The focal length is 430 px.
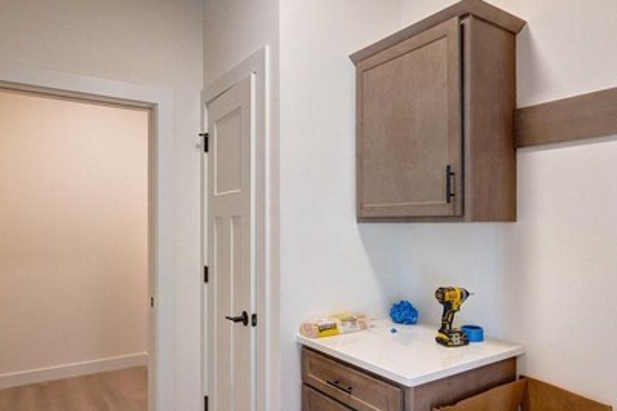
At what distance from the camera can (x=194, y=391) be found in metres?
2.45

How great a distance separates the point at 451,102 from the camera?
5.25ft

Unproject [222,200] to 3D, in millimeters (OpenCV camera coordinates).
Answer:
(-470, -19, 2300)

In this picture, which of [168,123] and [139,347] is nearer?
[168,123]

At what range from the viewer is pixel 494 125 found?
5.45ft

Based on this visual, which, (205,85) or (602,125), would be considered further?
(205,85)

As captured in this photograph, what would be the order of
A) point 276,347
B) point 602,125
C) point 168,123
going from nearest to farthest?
point 602,125 < point 276,347 < point 168,123

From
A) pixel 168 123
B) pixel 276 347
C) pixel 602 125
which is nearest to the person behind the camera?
pixel 602 125

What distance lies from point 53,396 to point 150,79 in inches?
107

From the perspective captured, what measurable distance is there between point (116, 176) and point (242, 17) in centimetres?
251

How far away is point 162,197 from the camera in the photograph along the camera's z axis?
239cm

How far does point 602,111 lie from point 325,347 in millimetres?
1299

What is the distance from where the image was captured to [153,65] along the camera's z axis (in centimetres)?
245

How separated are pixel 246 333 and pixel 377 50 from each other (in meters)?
1.42

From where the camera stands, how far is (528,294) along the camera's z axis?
5.52 feet

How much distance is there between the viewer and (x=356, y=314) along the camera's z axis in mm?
2001

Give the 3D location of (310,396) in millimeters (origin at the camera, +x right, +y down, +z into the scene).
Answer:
(4, 823, 1783)

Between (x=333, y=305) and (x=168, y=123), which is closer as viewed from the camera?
(x=333, y=305)

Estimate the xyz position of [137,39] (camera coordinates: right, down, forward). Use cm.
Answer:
(-96, -92, 242)

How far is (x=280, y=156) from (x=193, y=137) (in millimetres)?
909

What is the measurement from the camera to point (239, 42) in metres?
2.21

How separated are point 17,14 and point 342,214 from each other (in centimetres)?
187

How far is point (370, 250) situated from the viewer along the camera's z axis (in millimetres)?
2091
